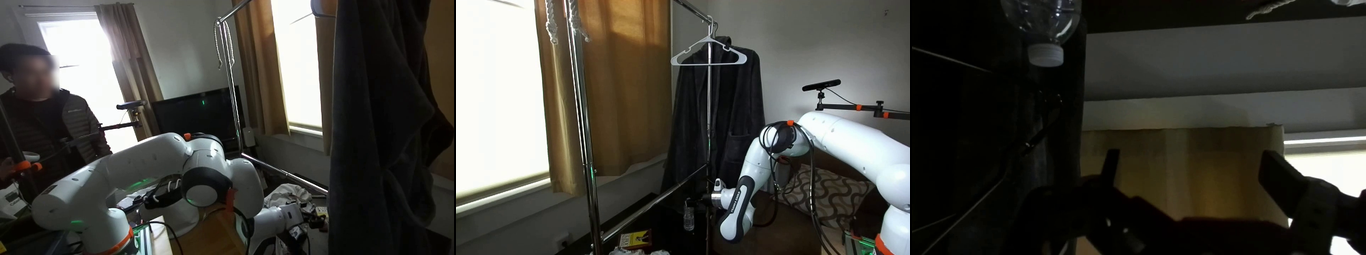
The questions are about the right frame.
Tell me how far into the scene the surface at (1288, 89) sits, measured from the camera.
90.8 centimeters

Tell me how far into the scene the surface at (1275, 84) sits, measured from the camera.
90.7 centimeters

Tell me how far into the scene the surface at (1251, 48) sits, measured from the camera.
89.2 centimeters

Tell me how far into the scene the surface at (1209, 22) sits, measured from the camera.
64.2 centimeters

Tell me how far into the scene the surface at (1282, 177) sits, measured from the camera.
13.6 centimeters

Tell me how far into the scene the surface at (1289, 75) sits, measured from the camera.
90.3 centimeters

